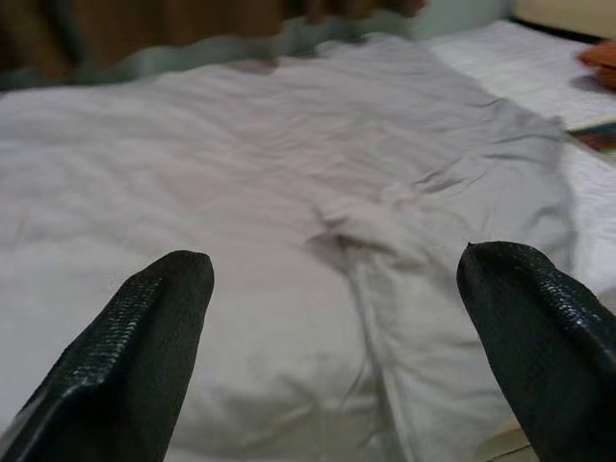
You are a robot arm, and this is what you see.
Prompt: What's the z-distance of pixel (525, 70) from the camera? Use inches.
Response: 36.6 inches

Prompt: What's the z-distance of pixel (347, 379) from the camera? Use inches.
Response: 15.3 inches

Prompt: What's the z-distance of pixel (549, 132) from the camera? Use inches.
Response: 23.5 inches

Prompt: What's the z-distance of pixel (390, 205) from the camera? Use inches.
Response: 18.9 inches

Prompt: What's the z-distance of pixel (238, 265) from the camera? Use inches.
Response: 19.2 inches

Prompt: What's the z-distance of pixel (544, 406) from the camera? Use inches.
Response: 2.7 inches

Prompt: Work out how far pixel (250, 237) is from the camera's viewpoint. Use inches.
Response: 20.8 inches

